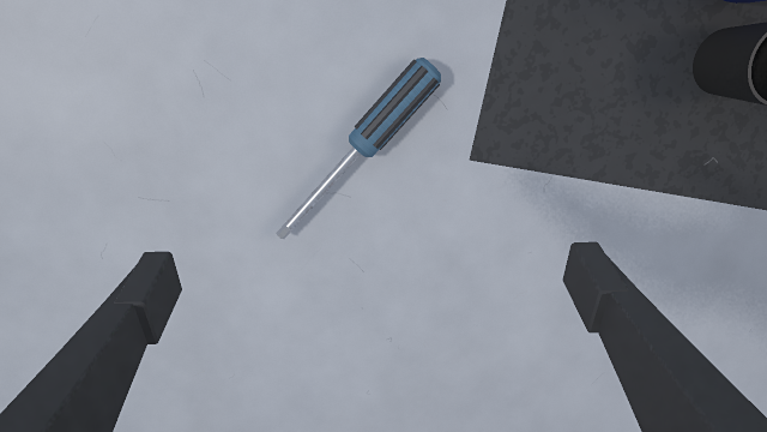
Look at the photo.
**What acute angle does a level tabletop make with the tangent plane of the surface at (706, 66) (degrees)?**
87

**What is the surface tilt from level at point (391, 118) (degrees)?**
7

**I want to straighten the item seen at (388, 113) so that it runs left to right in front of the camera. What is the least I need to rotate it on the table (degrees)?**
48

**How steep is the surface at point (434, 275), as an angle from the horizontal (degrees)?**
0

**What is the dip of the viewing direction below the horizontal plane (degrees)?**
72

